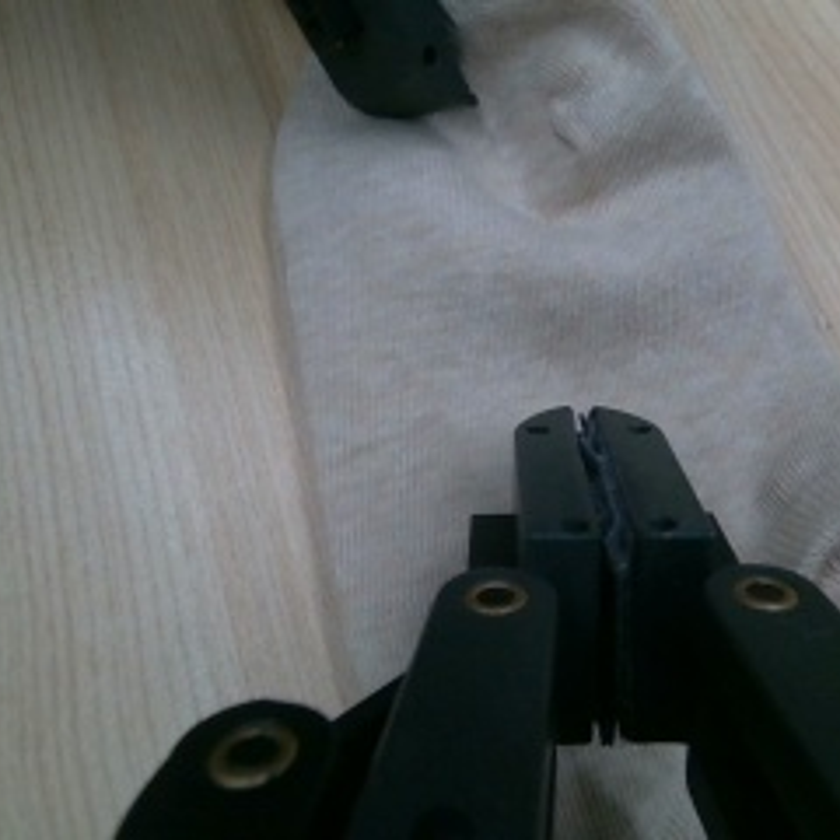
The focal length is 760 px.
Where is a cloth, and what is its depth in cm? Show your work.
Location: (537, 260)
Endpoints: (300, 363), (795, 289)
Span in the image = √((795 − 300)² + (363 − 289)²) = 501 px
True span ≈ 8.3 cm
Distance = focal length × true span ÷ span in the image = 760 × 8.3 ÷ 501 = 12.6 cm
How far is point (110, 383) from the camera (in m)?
0.119
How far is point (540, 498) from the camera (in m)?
0.076
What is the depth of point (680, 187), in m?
0.129
